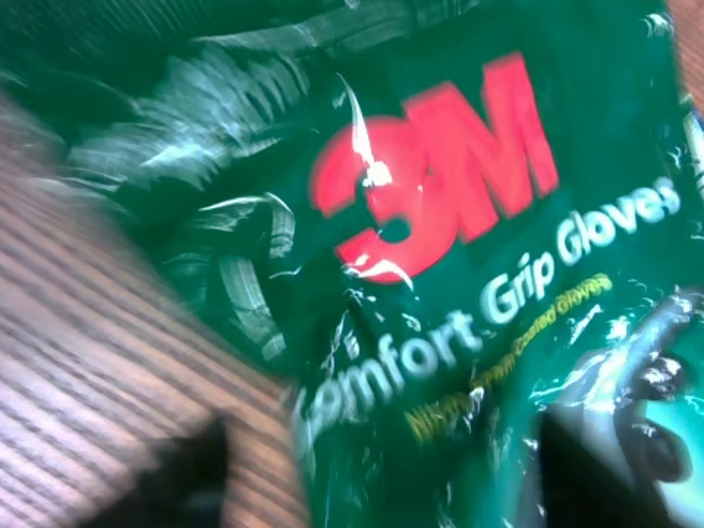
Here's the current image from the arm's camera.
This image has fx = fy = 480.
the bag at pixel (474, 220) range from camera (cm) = 13.5
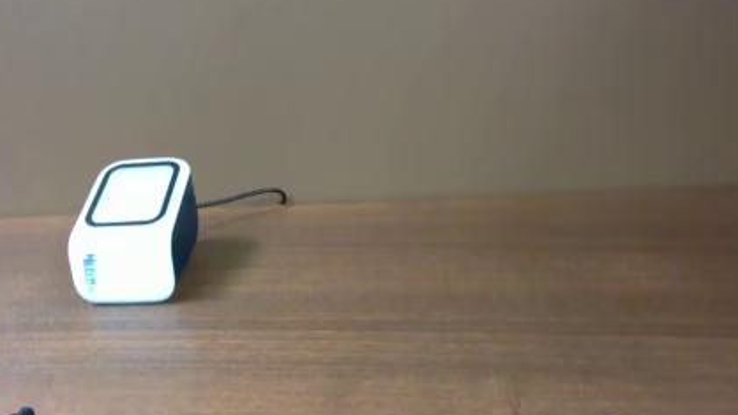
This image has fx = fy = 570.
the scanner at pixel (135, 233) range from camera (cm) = 45.3
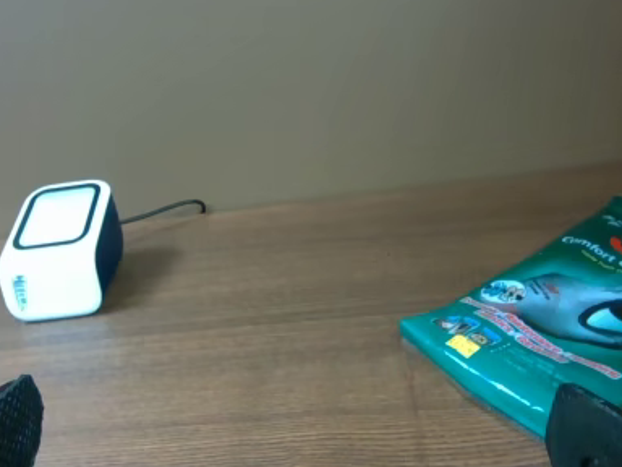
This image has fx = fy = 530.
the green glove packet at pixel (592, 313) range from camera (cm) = 37.2
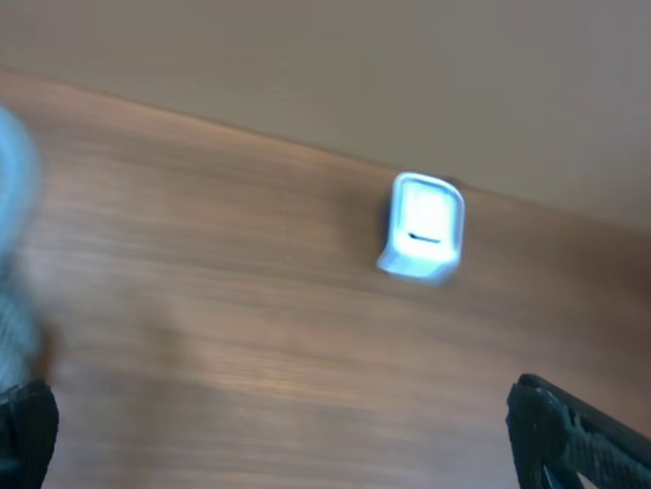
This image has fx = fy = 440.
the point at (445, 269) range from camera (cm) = 67.4
